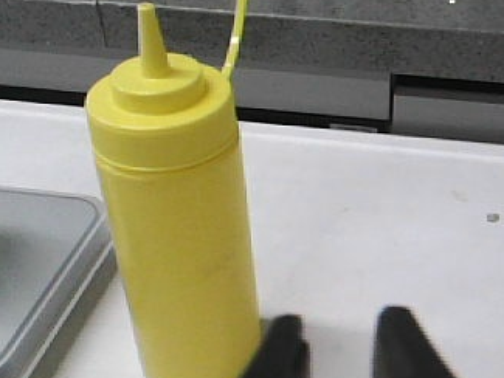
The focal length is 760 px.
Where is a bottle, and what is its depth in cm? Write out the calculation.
Location: (163, 120)
Edge pixels: (94, 157), (240, 159)
Size in pixels = √((240 − 94)² + (159 − 157)²) = 146 px
Real size ≈ 6.0 cm
Depth = focal length × real size / size in pixels = 760 × 6.0 / 146 = 31.2 cm
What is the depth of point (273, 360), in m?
0.10
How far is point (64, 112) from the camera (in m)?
0.63
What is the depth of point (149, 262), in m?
0.32
